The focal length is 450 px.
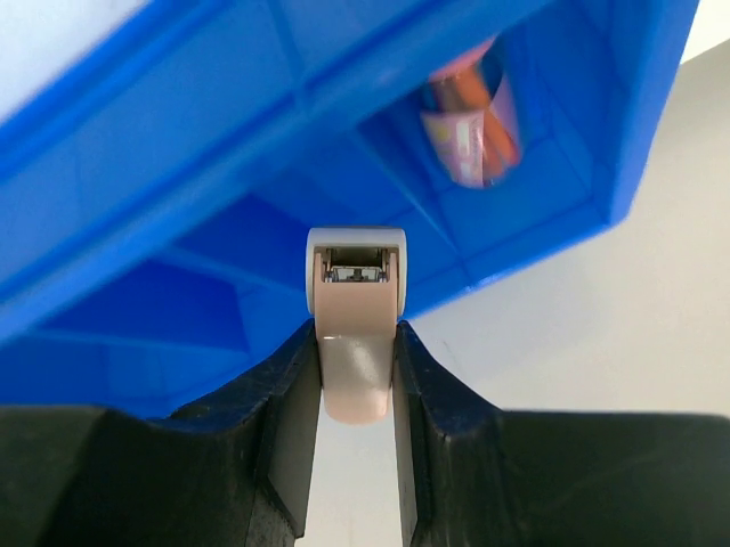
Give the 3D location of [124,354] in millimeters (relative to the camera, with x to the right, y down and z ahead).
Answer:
(-181, 61, 321)

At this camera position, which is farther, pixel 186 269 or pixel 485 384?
pixel 485 384

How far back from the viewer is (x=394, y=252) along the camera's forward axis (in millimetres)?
136

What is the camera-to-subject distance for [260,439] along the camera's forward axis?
67 mm

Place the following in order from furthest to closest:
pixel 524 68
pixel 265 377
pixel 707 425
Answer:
pixel 524 68
pixel 265 377
pixel 707 425

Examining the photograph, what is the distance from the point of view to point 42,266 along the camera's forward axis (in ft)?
0.445

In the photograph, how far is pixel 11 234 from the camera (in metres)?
0.150

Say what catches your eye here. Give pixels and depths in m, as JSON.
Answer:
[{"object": "blue bin", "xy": [170, 137], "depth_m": 0.127}]

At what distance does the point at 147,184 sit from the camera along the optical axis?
0.126 metres

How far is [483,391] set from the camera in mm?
339

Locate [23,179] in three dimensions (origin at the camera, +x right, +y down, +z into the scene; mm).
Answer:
(-124, -32, 156)

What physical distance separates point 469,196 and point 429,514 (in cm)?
23.5

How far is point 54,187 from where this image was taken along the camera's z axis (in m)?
0.147

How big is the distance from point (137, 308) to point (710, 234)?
0.368 metres

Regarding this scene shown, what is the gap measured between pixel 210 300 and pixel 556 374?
0.249m

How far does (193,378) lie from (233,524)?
0.301 m

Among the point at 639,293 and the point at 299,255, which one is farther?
the point at 639,293

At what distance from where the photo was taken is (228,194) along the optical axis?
0.370 feet
